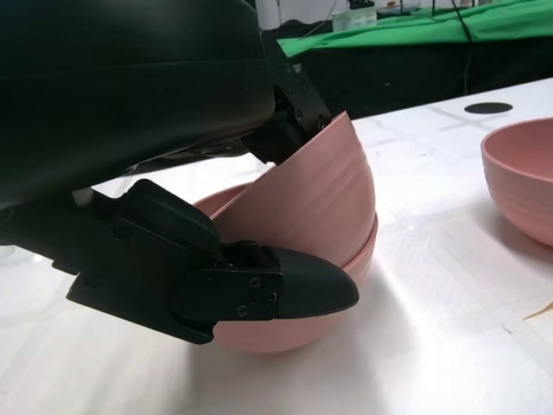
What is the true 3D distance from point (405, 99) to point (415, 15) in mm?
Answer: 360 millimeters.
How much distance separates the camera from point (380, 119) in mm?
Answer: 521 millimeters.
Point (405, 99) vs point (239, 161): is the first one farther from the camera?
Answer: Yes.
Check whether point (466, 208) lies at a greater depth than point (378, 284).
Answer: Yes.
